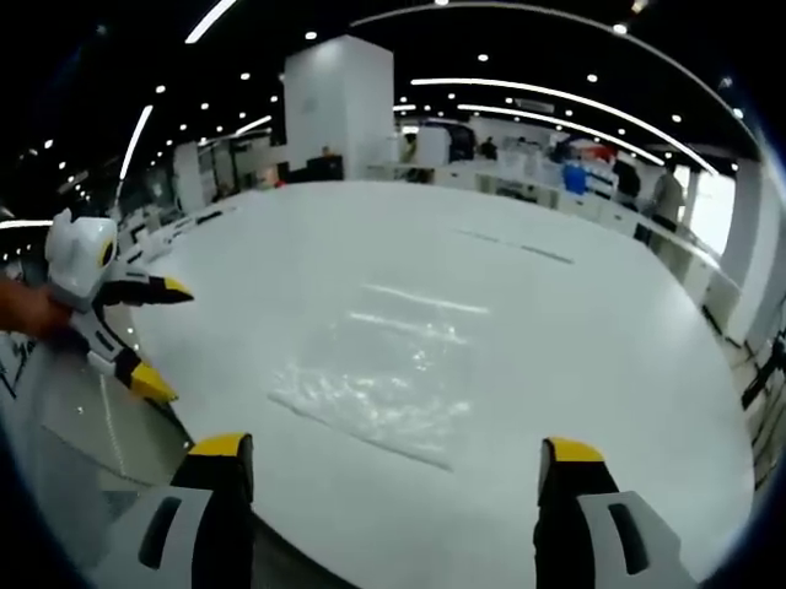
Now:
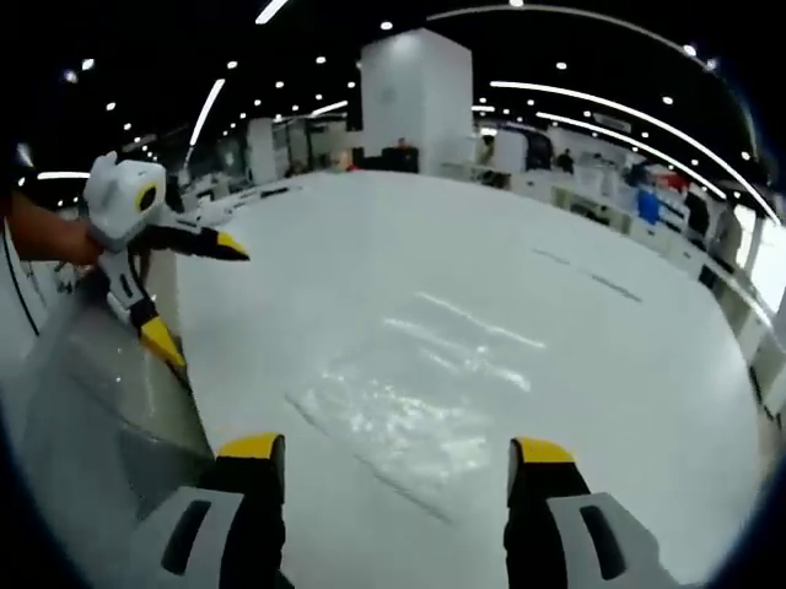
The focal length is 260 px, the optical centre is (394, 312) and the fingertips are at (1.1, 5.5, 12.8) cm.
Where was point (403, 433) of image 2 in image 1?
[382, 405]
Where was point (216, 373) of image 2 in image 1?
[192, 390]
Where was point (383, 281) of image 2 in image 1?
[331, 281]
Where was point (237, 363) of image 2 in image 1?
[210, 377]
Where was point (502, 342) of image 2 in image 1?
[453, 317]
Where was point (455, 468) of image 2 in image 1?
[438, 425]
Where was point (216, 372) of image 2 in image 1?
[192, 389]
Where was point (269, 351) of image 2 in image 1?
[238, 359]
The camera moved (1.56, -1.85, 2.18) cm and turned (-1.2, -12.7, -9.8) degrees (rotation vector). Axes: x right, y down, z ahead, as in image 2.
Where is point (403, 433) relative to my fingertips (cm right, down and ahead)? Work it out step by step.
In image 1: (382, 405)
Lens distortion: too large to triangulate
Estimated depth ≈ 17.9 cm
Right of the camera ≈ 0.7 cm
Down from the camera ≈ 9.0 cm
Offset = (right, down, depth) - fingertips = (0.7, 9.0, 17.9) - (1.1, 5.5, 12.8) = (-0.4, 3.5, 5.1) cm
Between the fingers? no
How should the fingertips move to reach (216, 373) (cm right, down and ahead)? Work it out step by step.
In image 1: (192, 390)
Lens distortion: too large to triangulate
Estimated depth ≈ 21.7 cm
Right of the camera ≈ -18.2 cm
Down from the camera ≈ 6.3 cm
Offset = (right, down, depth) - fingertips = (-18.2, 6.3, 21.7) - (1.1, 5.5, 12.8) = (-19.3, 0.8, 8.9) cm
Between the fingers? no
